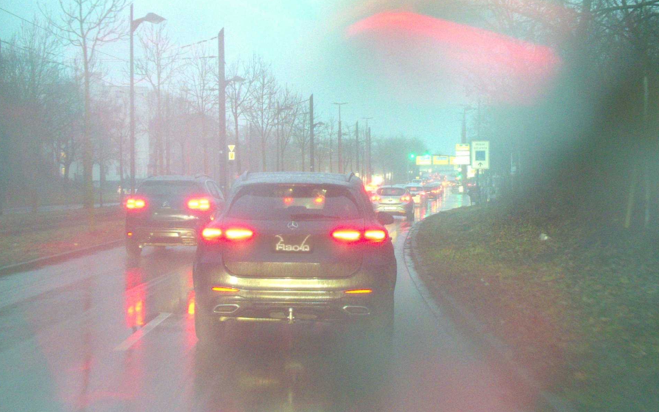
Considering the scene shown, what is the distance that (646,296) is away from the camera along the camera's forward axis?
11920 millimetres

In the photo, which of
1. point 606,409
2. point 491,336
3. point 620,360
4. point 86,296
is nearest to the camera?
point 606,409

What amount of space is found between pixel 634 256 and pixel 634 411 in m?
7.54

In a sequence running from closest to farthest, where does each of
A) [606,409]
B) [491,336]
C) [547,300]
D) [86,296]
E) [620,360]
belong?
[606,409]
[620,360]
[86,296]
[491,336]
[547,300]

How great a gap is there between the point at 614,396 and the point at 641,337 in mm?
2073

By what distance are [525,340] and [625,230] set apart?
27.2 ft

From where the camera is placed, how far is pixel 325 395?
9.93 meters

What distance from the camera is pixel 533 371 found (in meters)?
8.95

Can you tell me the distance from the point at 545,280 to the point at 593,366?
6.62m

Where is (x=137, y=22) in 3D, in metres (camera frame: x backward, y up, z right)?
(-30.79, 4.73, -4.98)

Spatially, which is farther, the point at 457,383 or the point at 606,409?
the point at 457,383

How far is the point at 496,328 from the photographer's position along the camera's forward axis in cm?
1135

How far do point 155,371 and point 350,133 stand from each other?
2589 millimetres

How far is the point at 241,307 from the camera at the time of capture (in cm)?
999

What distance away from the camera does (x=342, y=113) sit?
9.97 meters

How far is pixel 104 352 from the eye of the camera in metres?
9.86

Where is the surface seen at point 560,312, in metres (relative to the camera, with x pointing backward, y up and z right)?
(-12.08, -1.08, 2.35)

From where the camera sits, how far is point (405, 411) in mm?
9877

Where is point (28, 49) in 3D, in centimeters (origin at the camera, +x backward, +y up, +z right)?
(-5994, 786, -1523)

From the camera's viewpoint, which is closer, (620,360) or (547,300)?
(620,360)

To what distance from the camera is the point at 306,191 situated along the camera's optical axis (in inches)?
396

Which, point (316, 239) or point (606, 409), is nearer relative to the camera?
point (606, 409)

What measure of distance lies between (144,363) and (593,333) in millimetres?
3914
